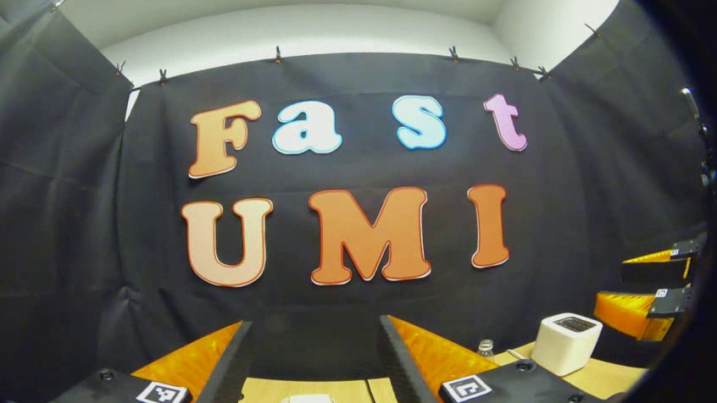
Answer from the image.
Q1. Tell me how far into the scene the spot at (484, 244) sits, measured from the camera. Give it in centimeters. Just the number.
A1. 77.9

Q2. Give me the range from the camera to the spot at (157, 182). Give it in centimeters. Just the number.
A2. 74.2

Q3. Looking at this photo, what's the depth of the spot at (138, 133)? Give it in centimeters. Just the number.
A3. 75.0

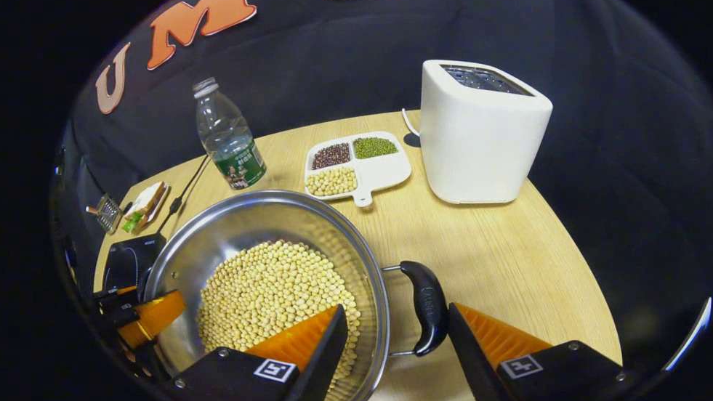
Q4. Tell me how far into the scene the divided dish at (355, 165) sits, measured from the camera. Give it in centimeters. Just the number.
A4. 33.1

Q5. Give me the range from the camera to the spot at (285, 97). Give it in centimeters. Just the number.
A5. 51.5

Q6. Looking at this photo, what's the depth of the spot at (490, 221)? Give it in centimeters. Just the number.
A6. 23.9

